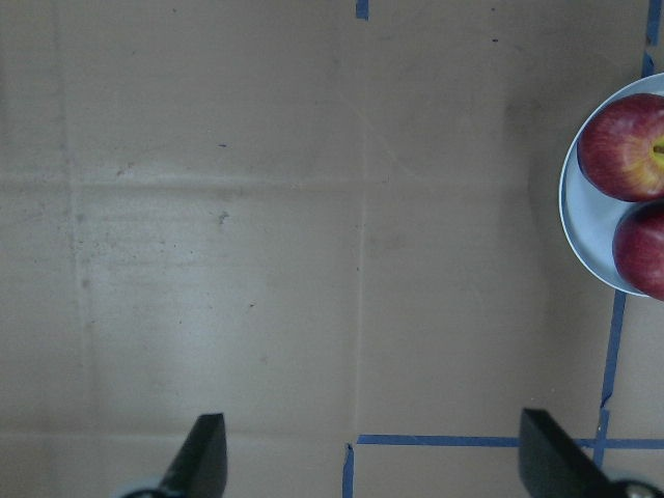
1. Someone facing the camera is told to glance toward the plate at pixel (x=591, y=215). With 12 o'clock straight ahead, should they glance nearer 9 o'clock or 3 o'clock?
9 o'clock.
2. Suppose the apple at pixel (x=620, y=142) gets nudged to the left in the picture; would it end up more centred?
Yes.
3. If someone looks at a mirrored copy of this photo, which side, left or right, should they search for the plate at pixel (x=591, y=215)?
Left.
4. With respect to the apple, does a leftward slide of the gripper in the camera image move it toward it or away from it?
Away from it.
